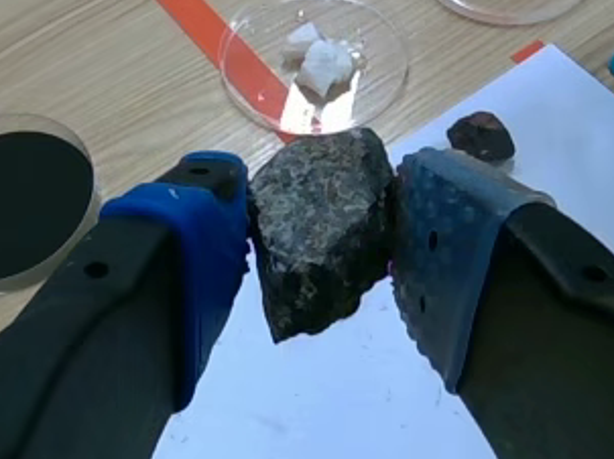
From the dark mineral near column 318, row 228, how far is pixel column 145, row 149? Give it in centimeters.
24.7

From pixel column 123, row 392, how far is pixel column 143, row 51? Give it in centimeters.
32.5

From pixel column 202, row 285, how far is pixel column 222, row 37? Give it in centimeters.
30.0

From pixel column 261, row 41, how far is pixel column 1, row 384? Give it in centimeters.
33.7

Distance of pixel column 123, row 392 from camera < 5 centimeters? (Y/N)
N

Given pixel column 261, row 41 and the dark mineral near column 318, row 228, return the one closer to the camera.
dark mineral near column 318, row 228

